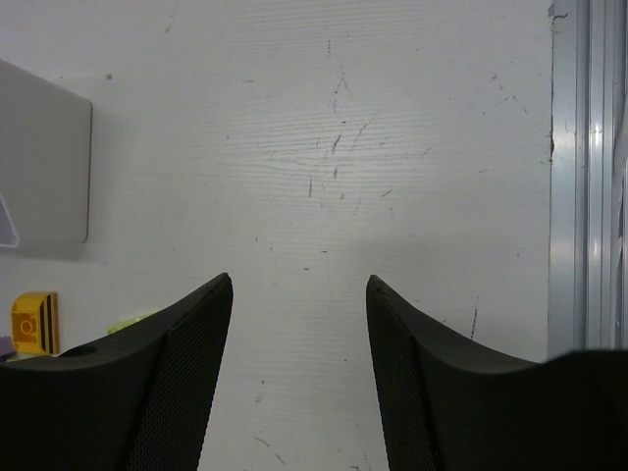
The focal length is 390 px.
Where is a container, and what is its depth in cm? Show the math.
Position in the image: (44, 167)
Edges: (46, 80), (46, 244)
Size in pixels = 244 − 80 = 164 px
Actual size ≈ 14.1 cm
Distance = focal length × actual size ÷ size in pixels = 390 × 14.1 ÷ 164 = 33.5 cm
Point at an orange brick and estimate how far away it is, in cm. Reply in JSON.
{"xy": [34, 322], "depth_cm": 36.8}
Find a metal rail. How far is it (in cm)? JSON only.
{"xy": [589, 177], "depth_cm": 28.5}
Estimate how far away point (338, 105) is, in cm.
32.3
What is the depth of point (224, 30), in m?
0.34
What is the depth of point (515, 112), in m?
0.29
